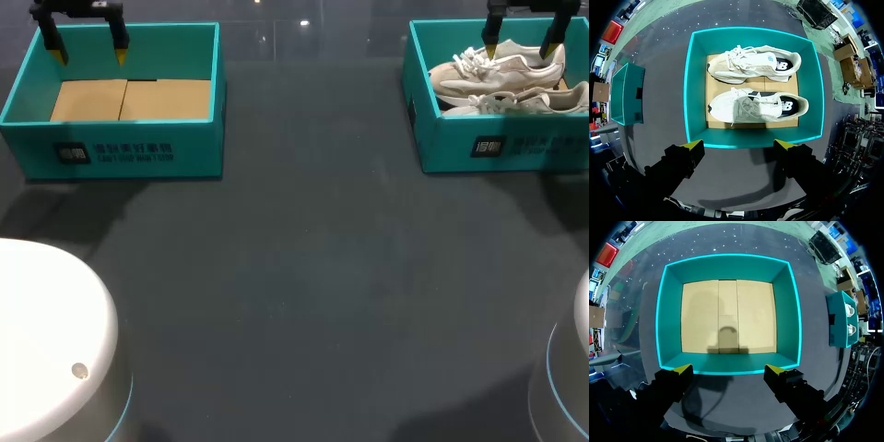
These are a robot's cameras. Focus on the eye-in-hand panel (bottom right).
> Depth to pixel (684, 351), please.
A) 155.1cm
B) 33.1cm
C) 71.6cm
B) 33.1cm
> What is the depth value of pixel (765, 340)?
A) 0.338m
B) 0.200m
A) 0.338m
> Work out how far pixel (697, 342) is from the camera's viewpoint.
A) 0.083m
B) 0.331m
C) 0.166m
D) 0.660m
B) 0.331m
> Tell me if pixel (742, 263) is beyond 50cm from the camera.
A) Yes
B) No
B) No
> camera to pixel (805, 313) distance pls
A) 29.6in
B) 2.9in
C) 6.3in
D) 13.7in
D) 13.7in
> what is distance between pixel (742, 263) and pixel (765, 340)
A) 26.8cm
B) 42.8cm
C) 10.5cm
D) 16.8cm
A) 26.8cm
